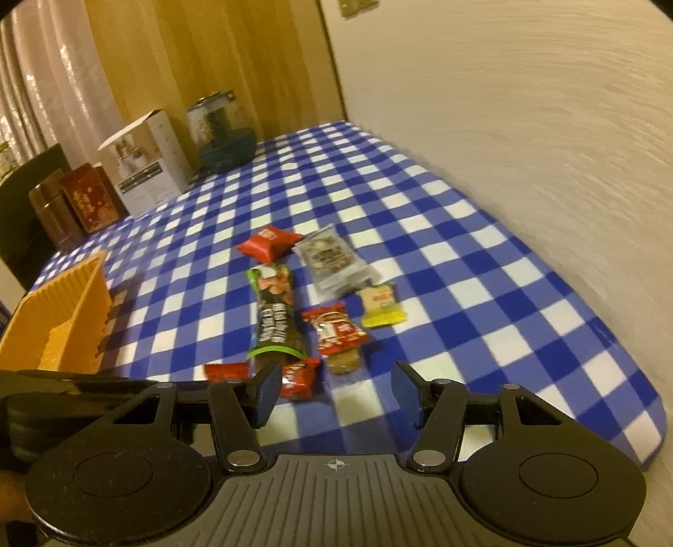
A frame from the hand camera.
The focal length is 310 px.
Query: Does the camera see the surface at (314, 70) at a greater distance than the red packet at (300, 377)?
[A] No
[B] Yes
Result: B
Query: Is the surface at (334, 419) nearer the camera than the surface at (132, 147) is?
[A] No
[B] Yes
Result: B
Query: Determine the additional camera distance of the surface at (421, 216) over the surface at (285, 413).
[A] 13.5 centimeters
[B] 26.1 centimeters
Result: A
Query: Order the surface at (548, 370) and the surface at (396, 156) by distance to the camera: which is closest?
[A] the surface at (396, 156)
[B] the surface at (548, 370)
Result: B
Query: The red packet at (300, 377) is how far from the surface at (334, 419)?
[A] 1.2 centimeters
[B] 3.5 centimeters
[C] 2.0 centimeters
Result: B
